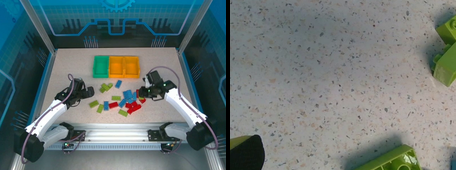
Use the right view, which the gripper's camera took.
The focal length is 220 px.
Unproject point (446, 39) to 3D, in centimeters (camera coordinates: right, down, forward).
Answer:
(11.1, -4.9, 22.4)

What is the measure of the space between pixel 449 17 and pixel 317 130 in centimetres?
18.7

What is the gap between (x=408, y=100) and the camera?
0.726 ft

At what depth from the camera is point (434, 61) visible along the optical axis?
8.22 inches

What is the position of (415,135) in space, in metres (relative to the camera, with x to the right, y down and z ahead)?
(0.073, 0.050, 0.220)

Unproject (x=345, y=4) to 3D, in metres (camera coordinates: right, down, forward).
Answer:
(0.003, -0.081, 0.219)

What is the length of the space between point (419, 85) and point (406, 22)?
0.068 m

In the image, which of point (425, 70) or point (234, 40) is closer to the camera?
point (234, 40)

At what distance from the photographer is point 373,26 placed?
0.221 m

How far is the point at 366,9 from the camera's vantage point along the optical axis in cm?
22.1

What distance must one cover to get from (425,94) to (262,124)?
0.158 metres

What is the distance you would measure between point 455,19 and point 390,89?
9.9 cm

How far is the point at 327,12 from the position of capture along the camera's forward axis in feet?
0.708

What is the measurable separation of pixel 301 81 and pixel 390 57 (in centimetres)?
9.1

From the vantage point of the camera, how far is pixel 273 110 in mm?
204

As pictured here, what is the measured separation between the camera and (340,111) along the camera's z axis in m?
0.212

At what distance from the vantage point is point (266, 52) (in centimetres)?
20.6

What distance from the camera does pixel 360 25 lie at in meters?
0.219

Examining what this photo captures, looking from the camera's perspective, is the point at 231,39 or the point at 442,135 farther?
the point at 442,135

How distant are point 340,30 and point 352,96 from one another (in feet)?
0.217
